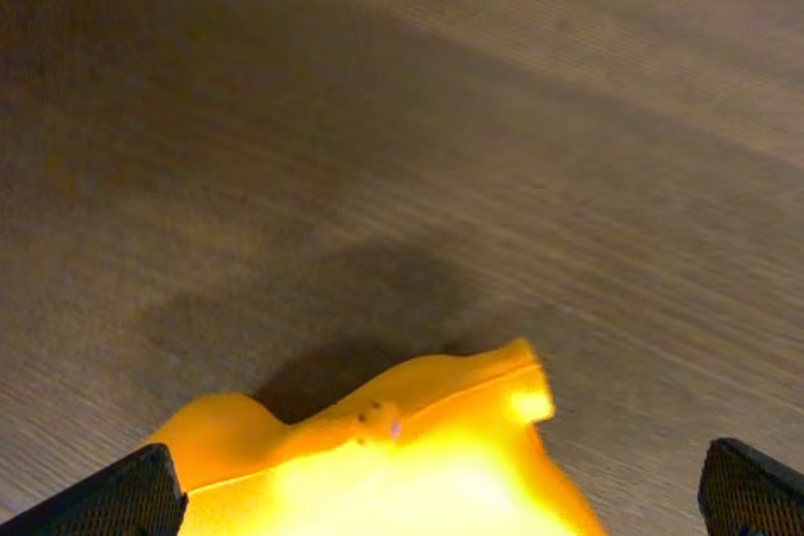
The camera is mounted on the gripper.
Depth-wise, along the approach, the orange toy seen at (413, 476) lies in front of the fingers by 0.042 metres.
